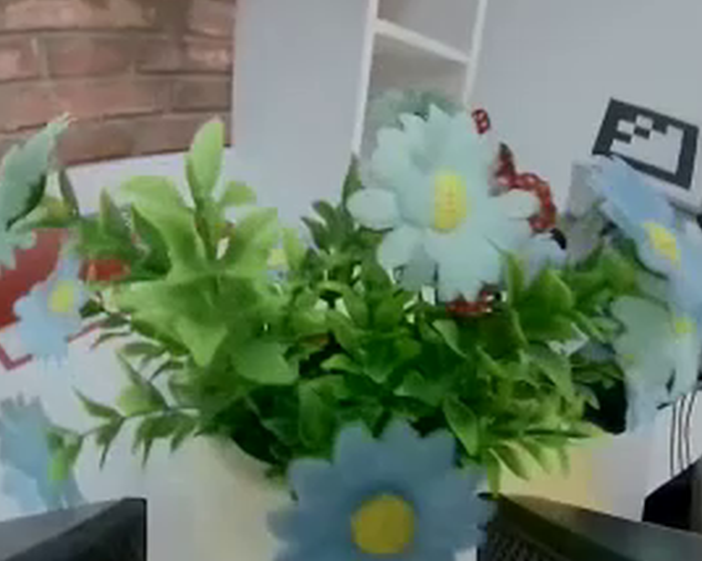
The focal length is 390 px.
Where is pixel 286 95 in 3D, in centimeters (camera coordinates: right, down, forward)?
(-8.0, -23.9, 48.3)

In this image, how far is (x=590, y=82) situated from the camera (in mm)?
736

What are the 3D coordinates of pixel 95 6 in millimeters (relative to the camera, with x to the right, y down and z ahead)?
(-325, -366, 405)

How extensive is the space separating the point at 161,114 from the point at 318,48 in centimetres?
27.3

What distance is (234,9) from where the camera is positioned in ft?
1.855

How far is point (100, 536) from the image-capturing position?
0.183ft

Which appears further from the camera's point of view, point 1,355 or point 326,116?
point 326,116

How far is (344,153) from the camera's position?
1.490 ft

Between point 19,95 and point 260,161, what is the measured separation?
0.332 m

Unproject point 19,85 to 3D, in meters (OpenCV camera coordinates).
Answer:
(-0.401, -0.249, 0.371)

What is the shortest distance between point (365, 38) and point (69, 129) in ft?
1.298

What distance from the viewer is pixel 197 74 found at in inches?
22.23

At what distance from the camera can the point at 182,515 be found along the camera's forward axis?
6.41 inches

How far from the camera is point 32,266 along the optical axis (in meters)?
0.280

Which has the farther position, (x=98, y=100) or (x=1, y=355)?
(x=98, y=100)

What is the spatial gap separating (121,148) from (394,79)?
469 millimetres

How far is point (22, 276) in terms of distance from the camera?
0.264 meters

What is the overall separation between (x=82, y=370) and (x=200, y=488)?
0.132 metres

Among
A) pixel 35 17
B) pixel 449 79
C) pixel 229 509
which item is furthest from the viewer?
pixel 449 79

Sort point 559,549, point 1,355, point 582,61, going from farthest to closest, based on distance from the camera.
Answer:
point 582,61, point 1,355, point 559,549

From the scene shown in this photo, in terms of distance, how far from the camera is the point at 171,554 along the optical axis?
0.144 meters

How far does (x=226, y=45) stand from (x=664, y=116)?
2.044 ft

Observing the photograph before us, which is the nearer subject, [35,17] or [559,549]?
[559,549]
